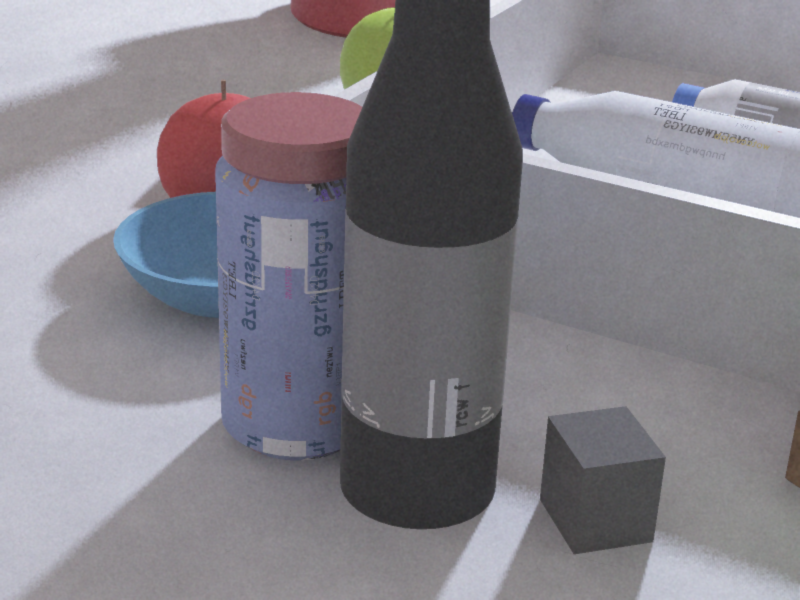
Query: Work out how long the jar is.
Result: 5.5 in
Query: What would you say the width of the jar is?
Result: 1.9 in
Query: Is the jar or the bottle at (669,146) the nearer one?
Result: the jar
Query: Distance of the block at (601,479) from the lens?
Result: 20.3 in
